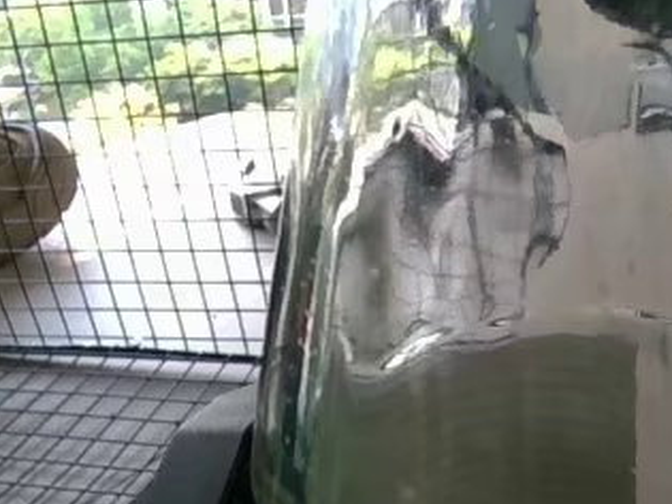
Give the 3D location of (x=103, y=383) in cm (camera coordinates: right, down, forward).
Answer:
(-8.9, 5.1, 33.8)

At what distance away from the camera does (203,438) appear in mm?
73

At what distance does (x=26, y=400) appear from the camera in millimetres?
330

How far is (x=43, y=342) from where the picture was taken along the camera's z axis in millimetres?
379

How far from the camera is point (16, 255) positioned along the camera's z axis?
0.477 m

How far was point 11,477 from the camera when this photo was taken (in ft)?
0.924

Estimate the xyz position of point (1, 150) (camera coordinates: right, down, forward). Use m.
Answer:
(-0.171, -0.051, 0.471)

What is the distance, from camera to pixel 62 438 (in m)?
0.302

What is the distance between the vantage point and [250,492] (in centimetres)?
6.8

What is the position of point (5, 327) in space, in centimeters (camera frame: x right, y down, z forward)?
(-14.5, 3.5, 39.7)

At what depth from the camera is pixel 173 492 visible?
0.069 meters

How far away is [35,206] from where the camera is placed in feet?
1.594
